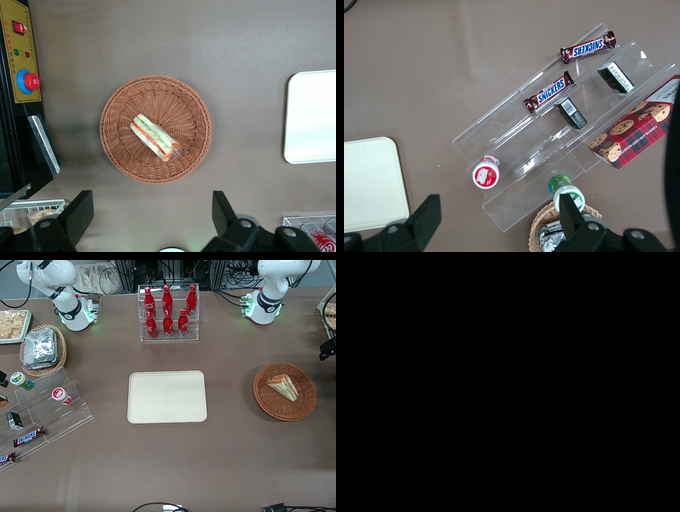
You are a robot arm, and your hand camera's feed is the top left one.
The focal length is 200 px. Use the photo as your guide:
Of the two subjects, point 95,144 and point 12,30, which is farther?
point 95,144

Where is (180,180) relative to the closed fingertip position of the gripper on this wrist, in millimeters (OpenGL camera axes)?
(44, -108, -464)

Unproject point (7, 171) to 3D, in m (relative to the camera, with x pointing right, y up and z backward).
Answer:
(-0.359, -0.096, -0.449)

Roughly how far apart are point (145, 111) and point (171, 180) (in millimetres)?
203

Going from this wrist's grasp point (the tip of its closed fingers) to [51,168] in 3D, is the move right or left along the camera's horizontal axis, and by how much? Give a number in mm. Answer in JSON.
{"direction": "left", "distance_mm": 272}

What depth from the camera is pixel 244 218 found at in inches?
25.89

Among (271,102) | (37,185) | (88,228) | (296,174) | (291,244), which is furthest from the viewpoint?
(88,228)

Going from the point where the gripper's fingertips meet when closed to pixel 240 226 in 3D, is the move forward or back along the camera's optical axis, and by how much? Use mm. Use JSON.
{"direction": "back", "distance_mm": 61}

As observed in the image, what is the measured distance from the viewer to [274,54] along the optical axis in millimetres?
542

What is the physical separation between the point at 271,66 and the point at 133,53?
0.38 metres

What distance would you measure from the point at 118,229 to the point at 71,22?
0.63m

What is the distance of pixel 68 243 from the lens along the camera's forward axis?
85 millimetres

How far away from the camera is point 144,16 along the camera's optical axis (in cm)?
52.1

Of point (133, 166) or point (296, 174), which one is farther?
point (296, 174)

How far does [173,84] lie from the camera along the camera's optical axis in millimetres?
505

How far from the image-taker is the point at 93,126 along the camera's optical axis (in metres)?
0.59

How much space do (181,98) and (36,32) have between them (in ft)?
1.38

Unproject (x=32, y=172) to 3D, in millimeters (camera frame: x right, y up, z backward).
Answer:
(-338, -109, -497)

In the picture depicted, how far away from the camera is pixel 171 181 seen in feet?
1.86

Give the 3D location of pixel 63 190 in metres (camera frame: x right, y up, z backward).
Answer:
(-0.332, -0.191, -0.633)

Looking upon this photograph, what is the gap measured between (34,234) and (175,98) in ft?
1.58

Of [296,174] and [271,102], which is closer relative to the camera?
[271,102]

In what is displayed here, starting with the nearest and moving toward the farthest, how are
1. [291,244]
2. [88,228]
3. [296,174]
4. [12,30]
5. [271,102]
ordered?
[291,244] < [12,30] < [271,102] < [296,174] < [88,228]

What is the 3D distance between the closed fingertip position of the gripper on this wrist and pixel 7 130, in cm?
43.3

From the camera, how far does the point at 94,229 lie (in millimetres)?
667

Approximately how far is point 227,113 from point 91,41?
418 mm

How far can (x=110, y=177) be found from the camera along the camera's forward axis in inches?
24.54
